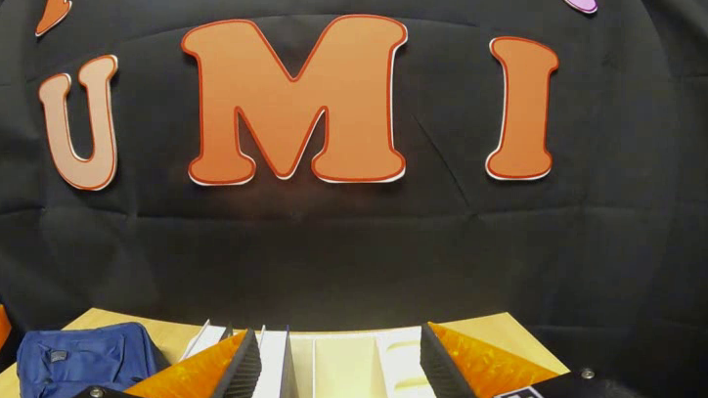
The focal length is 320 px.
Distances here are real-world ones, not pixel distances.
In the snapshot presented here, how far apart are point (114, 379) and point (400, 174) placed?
626 millimetres

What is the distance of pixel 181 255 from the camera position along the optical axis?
550 millimetres

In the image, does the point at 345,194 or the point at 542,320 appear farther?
the point at 542,320

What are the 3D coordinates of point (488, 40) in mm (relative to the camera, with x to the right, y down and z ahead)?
(237, -304, 441)

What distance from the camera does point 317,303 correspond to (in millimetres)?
618

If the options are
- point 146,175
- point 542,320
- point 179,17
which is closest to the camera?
point 179,17

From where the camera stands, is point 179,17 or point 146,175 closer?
point 179,17

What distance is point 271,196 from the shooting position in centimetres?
51.2

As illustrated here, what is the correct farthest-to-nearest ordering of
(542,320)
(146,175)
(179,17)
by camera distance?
(542,320)
(146,175)
(179,17)

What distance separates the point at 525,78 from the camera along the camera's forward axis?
46.9 centimetres

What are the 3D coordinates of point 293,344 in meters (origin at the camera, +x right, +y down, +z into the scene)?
(-0.076, 0.220, 0.373)

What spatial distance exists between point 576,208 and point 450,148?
0.38 meters

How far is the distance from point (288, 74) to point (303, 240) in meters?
0.32

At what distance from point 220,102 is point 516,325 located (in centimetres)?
81.2

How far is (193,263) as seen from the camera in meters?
0.56

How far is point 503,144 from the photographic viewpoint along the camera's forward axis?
51.3cm

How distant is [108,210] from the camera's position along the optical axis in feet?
1.64

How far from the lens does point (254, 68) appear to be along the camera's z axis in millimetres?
417

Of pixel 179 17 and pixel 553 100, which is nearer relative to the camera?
pixel 179 17

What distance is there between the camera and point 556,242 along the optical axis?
0.62 m

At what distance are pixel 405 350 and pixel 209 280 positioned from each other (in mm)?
423

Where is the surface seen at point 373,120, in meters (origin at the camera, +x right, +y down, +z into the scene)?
(0.031, -0.135, 0.470)

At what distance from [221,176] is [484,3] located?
22.66 inches
